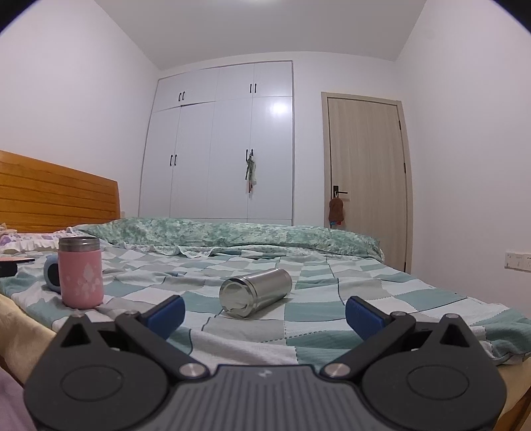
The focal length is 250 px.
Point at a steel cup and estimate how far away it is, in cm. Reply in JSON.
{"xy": [255, 292], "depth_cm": 35.7}
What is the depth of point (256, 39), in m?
2.147
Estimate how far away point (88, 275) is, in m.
0.310
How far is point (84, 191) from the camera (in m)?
1.646
